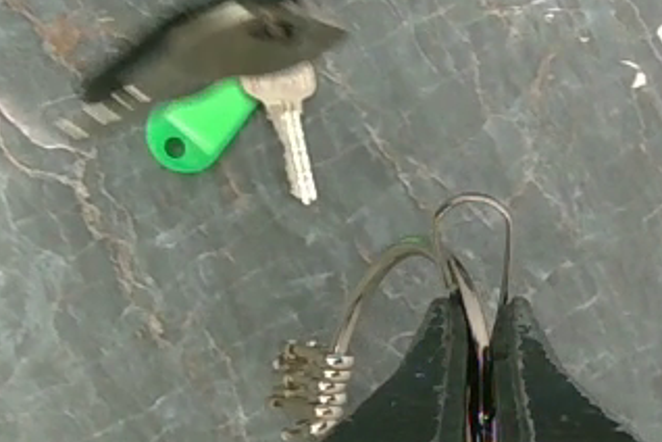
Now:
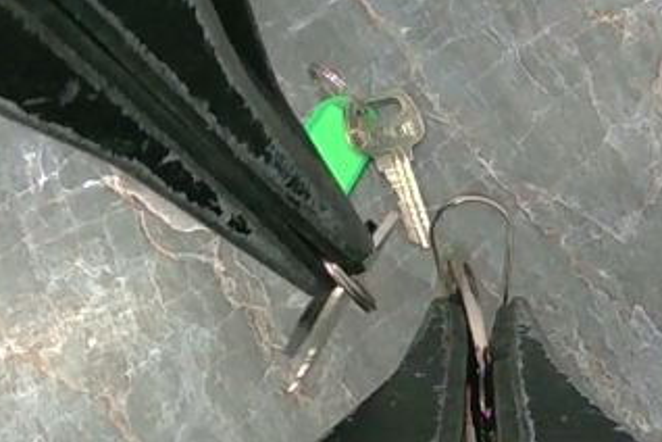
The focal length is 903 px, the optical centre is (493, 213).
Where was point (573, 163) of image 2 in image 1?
[453, 145]
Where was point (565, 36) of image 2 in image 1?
[458, 20]
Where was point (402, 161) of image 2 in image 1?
[292, 113]
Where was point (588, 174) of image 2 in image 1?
[465, 157]
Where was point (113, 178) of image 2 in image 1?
out of view
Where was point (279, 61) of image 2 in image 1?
out of view
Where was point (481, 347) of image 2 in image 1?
on the gripper
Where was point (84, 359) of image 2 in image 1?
out of view
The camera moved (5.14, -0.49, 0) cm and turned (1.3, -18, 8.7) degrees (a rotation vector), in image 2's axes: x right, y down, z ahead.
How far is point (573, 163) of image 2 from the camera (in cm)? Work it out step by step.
Same point in image 1: (453, 145)
Lens distortion: small
Corrected for the turn = (453, 145) rotated by (-1.3, 18, -8.7) degrees = (733, 149)
Disparity in x = 733 − 573 = 160 px
Pixels from centre = 733 − 493 = 240 px
Depth = (focal length × move right − pixels from centre × move ahead) / disparity = (903 × 5.14 − 240 × 0) / 160 = (4641.42 − 0) / 160 = 4641.42 / 160 = 29.0 cm
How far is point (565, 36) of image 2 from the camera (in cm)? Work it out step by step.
Same point in image 1: (458, 20)
Lens distortion: small
Corrected for the turn = (458, 20) rotated by (-1.3, 18, -8.7) degrees = (718, 21)
Disparity in x = 718 − 565 = 153 px
Pixels from centre = 718 − 493 = 225 px
Depth = (focal length × move right − pixels from centre × move ahead) / disparity = (903 × 5.14 − 225 × 0) / 153 = (4641.42 − 0) / 153 = 4641.42 / 153 = 30.3 cm
